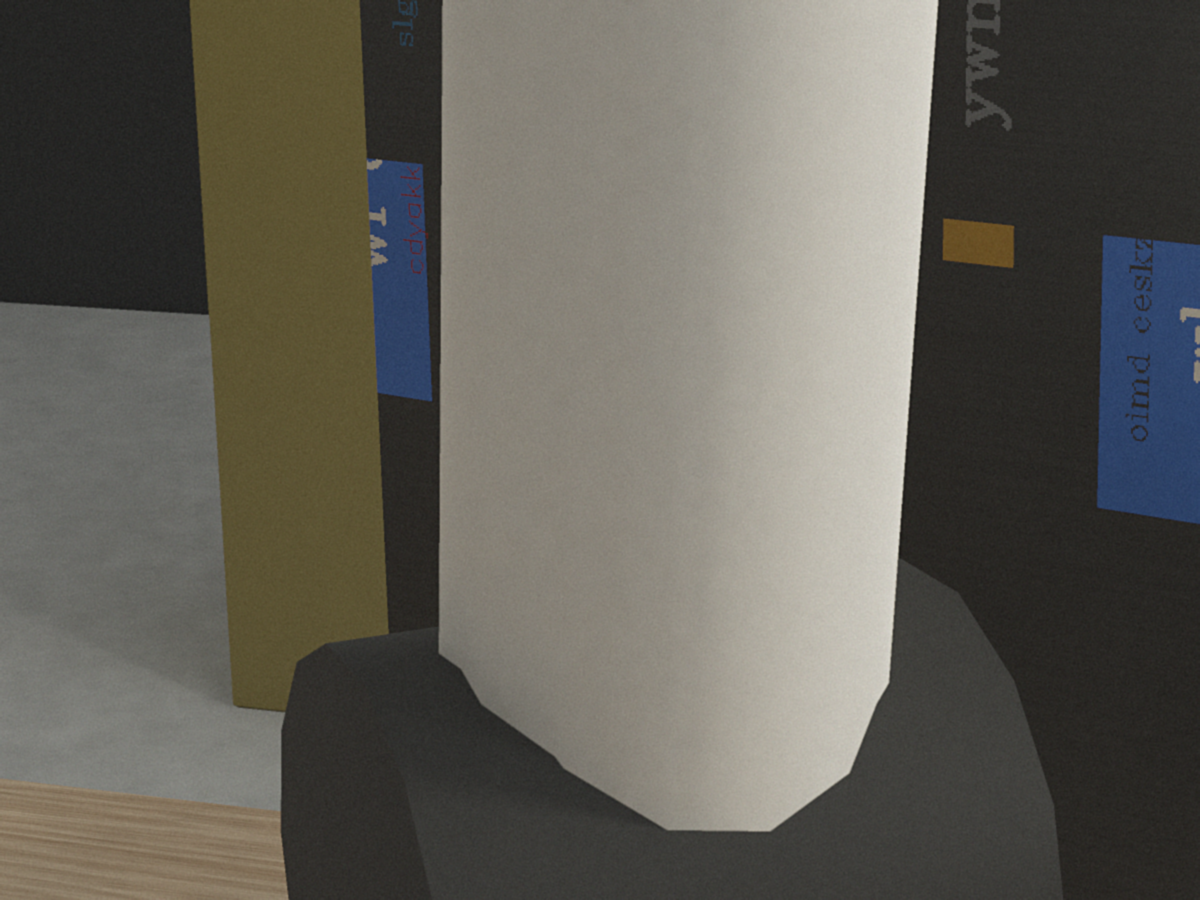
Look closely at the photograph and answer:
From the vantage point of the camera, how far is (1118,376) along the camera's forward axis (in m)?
0.522

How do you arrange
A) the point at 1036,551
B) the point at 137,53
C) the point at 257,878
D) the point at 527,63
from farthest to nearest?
the point at 137,53 > the point at 257,878 > the point at 1036,551 > the point at 527,63

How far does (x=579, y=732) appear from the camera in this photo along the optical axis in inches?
15.43

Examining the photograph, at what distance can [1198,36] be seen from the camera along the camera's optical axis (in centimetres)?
49.8

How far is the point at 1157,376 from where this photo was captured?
51.7cm

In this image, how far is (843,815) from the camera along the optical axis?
402 millimetres

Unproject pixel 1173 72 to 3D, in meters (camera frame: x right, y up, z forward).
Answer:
(0.097, 0.064, 0.502)

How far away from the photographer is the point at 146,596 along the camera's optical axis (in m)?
3.326

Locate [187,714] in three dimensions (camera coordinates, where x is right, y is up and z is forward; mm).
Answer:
(-410, -263, 2964)

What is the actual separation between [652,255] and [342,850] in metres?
0.108

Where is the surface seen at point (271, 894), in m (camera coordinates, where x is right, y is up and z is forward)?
(-0.082, -0.111, 0.746)

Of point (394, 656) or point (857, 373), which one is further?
point (394, 656)

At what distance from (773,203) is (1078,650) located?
0.199 m

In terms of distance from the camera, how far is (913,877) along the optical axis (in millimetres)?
404

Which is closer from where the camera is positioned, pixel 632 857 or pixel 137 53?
pixel 632 857

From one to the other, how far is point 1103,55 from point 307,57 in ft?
7.544

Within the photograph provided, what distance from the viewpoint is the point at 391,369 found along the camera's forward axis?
2.025 ft

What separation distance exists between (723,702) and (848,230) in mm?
65

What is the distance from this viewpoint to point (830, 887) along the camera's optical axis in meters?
0.400

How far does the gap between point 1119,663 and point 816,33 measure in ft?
0.692

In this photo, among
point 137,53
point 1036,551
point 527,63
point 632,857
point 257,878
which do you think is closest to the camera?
point 527,63

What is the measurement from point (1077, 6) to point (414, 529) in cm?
19.0
